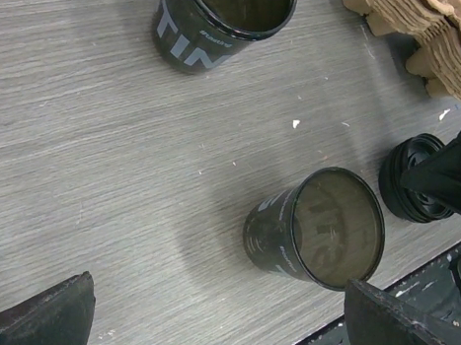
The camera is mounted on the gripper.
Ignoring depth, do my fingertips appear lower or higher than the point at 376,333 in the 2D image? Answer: higher
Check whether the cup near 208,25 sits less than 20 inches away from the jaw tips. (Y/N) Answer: Y
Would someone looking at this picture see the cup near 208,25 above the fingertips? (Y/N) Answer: Y
